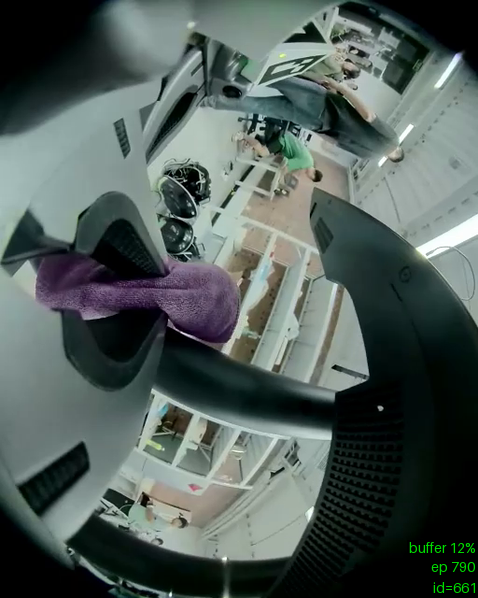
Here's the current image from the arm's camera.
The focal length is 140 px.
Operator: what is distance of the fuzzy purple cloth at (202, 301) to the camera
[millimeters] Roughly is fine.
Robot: Approximately 106 millimetres.
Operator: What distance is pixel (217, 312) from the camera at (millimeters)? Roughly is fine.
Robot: Approximately 113 millimetres.
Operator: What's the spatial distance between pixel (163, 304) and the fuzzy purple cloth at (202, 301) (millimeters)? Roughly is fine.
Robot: Approximately 28 millimetres.
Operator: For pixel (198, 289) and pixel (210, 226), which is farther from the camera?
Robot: Pixel (210, 226).
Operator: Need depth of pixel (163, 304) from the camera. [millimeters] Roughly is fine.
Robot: Approximately 93 millimetres.
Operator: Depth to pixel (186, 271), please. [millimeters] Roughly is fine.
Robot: Approximately 106 millimetres.
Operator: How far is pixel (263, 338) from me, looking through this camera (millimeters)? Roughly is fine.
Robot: Approximately 1816 millimetres.
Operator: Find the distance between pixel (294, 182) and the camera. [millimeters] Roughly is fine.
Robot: Approximately 2016 millimetres.
